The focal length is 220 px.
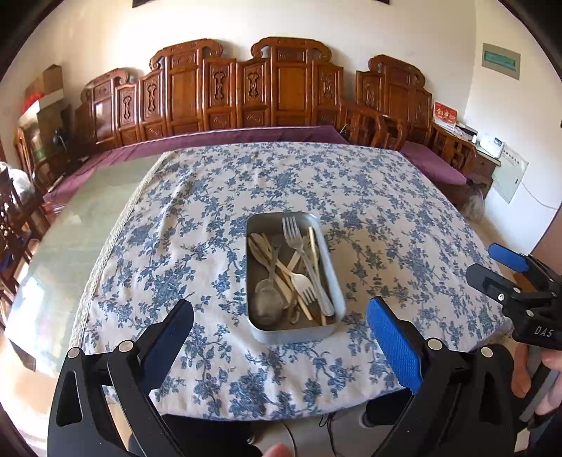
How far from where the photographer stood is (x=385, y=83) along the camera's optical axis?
3.664 ft

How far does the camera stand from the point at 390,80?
1.102 metres

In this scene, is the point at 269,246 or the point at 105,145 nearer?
the point at 269,246

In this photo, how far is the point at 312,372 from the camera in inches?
9.46

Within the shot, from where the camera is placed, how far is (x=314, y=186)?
542 mm

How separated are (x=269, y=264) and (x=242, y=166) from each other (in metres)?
0.384

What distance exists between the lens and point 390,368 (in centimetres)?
23.6

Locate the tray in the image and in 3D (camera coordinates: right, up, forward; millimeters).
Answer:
(291, 334), at (13, -112, 238)

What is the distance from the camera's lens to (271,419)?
0.197 meters

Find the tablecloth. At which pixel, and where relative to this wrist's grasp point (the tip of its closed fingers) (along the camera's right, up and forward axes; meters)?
(197, 210), offset (-0.188, 0.099, 0.329)

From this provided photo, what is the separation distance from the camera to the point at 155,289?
0.314 metres

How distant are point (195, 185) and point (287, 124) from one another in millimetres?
1001

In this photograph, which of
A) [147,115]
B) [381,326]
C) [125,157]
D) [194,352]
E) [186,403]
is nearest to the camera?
[381,326]

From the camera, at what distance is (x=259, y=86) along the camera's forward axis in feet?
3.688

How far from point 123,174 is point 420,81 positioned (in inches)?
78.27

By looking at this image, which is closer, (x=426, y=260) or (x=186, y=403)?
(x=186, y=403)

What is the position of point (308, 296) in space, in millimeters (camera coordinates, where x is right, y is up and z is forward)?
(40, -81, 298)

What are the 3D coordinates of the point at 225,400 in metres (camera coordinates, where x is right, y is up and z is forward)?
(-0.068, -0.201, 0.207)

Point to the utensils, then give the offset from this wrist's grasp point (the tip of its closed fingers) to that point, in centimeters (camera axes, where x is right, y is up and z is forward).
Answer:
(302,283), offset (3.2, -2.9, 17.1)

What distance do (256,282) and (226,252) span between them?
0.288 ft
